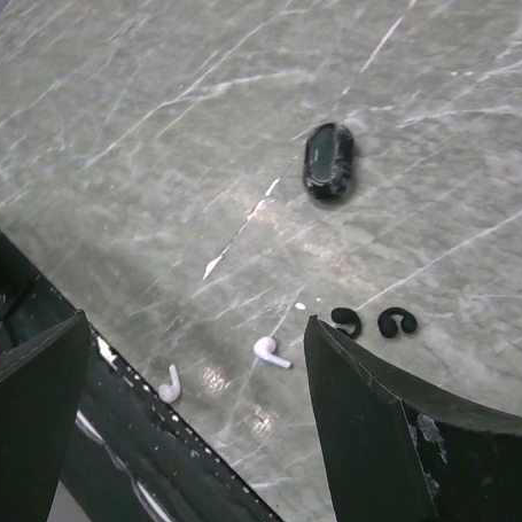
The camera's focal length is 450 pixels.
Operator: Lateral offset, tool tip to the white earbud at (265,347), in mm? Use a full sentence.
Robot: The sideways correction needed to align the end effector with the white earbud at (265,347) is 47 mm to the right.
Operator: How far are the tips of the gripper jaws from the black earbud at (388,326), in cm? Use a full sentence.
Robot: The gap between the jaw tips and the black earbud at (388,326) is about 22.2 cm.
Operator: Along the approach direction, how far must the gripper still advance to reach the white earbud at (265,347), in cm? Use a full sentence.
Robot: To be level with the white earbud at (265,347), the gripper must still advance 10.1 cm.
